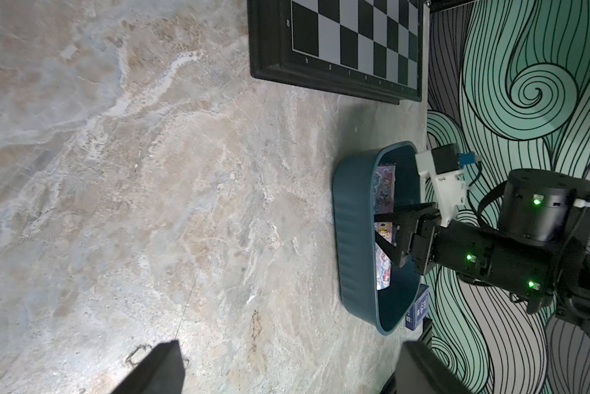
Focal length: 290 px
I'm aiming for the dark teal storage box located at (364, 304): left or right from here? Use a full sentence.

To bring the tool in line with the dark teal storage box, nudge it right.

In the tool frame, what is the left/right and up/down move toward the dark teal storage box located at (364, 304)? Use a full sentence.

Aligning the claw with the dark teal storage box located at (364, 304) in the gripper frame takes 9.8 cm to the right and 21.8 cm down.

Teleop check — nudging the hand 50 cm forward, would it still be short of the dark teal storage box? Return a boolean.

false

